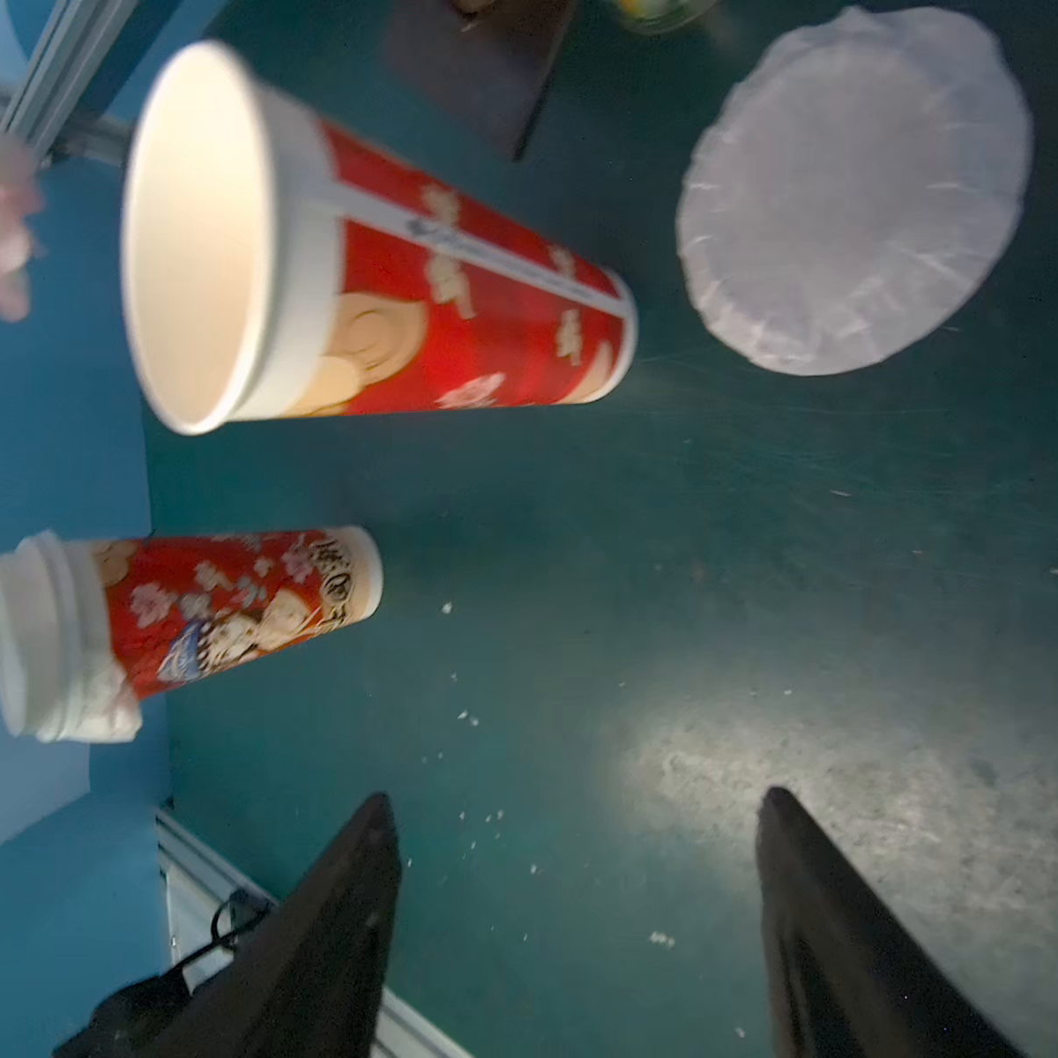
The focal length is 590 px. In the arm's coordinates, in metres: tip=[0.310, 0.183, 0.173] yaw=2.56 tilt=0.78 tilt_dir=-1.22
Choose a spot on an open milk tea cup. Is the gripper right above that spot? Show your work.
Open milk tea cup: at (376, 274)
Going straight down, the gripper lands at: (833, 646)
Gap right in the image: about -0.072 m
Gap up in the image: about 0.104 m
Image right, in the arm's axes = (cos(yaw), sin(yaw)) = (cos(2.56), sin(2.56)) = (-0.836, 0.549)
Image up, in the arm's axes = (-sin(yaw), cos(yaw)) = (-0.549, -0.836)
Move = gap right * image right + gap up * image up = -0.072 * (-0.836, 0.549) + 0.104 * (-0.549, -0.836) = (0.003, -0.126) m
Goal = tip + move = (0.310, 0.183) + (0.003, -0.126) = (0.313, 0.057) m
Distance to move = sqrt(0.003^2 + (-0.126)^2) = 0.126 m
Lined up (within 0.02 m)? 0.126 >= 0.02, so no
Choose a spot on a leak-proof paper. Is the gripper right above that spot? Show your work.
Leak-proof paper: at (852, 192)
Going straight down, the gripper lands at: (833, 646)
Gap right in the image: about 0.006 m
Gap up in the image: about 0.151 m
Image right, in the arm's axes = (cos(yaw), sin(yaw)) = (cos(2.56), sin(2.56)) = (-0.836, 0.549)
Image up, in the arm's axes = (-sin(yaw), cos(yaw)) = (-0.549, -0.836)
Move = gap right * image right + gap up * image up = 0.006 * (-0.836, 0.549) + 0.151 * (-0.549, -0.836) = (-0.088, -0.123) m
Goal = tip + move = (0.310, 0.183) + (-0.088, -0.123) = (0.222, 0.060) m
Distance to move = sqrt((-0.088)^2 + (-0.123)^2) = 0.151 m
Lined up (within 0.02 m)? 0.151 >= 0.02, so no
